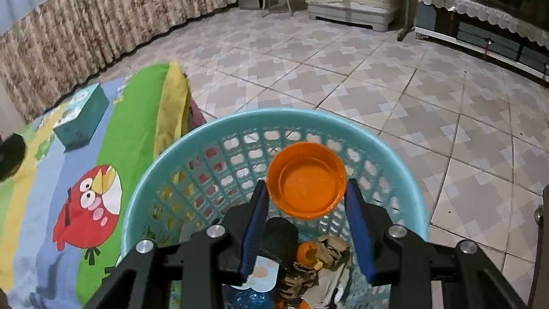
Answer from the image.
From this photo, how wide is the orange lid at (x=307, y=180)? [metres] 0.039 metres
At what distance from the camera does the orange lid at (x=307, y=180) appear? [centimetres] 12.1 centimetres
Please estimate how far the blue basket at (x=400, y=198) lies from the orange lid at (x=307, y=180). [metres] 0.105 metres
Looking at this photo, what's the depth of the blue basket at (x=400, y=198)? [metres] 0.184 metres
